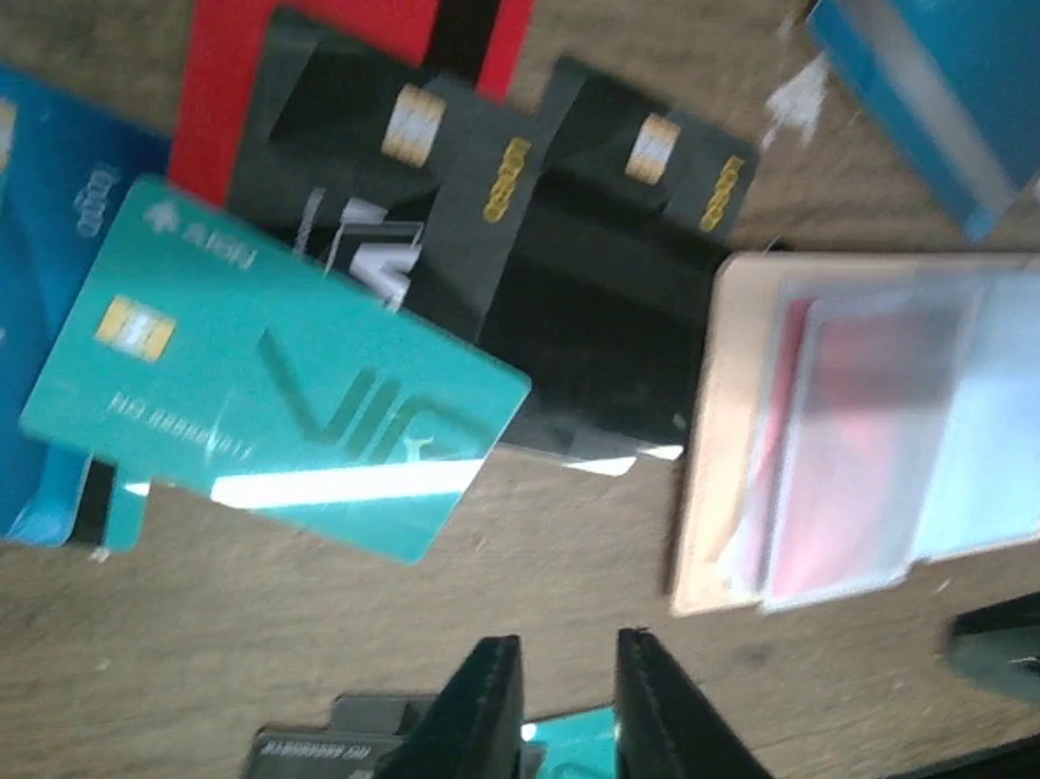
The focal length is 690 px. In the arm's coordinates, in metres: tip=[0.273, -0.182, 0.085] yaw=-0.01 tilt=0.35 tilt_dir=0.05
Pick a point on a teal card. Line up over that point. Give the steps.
Teal card: pixel (222, 367)
Where the gripper would land: (460, 453)
Offset right in the picture ≈ -0.046 m
Offset up in the picture ≈ 0.028 m
Picture right, in the arm's axes = (cos(yaw), sin(yaw)) = (cos(-0.01), sin(-0.01)) = (1.000, -0.010)
Picture up, in the arm's axes = (-sin(yaw), cos(yaw)) = (0.010, 1.000)
Move = offset right × picture right + offset up × picture up = -0.046 × (1.000, -0.010) + 0.028 × (0.010, 1.000) = (-0.046, 0.028) m
New position = tip + move = (0.273, -0.182) + (-0.046, 0.028) = (0.227, -0.154) m
Distance to move = √((-0.046)² + 0.028²) = 0.054 m
Already lined up (within 0.02 m)? 0.054 ≥ 0.02, so no
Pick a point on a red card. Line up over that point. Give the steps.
Red card: pixel (472, 39)
Where the gripper would land: (460, 453)
Offset right in the picture ≈ 0.008 m
Offset up in the picture ≈ 0.086 m
Picture right, in the arm's axes = (cos(yaw), sin(yaw)) = (cos(-0.01), sin(-0.01)) = (1.000, -0.010)
Picture up, in the arm's axes = (-sin(yaw), cos(yaw)) = (0.010, 1.000)
Move = offset right × picture right + offset up × picture up = 0.008 × (1.000, -0.010) + 0.086 × (0.010, 1.000) = (0.009, 0.086) m
New position = tip + move = (0.273, -0.182) + (0.009, 0.086) = (0.282, -0.096) m
Distance to move = √(0.009² + 0.086²) = 0.086 m
Already lined up (within 0.02 m)? 0.086 ≥ 0.02, so no
